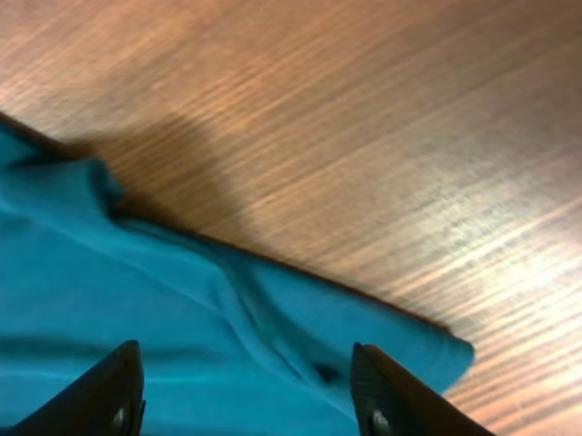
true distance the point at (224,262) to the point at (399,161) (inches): 4
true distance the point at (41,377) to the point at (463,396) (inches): 10
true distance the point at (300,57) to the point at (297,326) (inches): 6
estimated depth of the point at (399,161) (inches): 8
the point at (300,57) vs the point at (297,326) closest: point at (300,57)
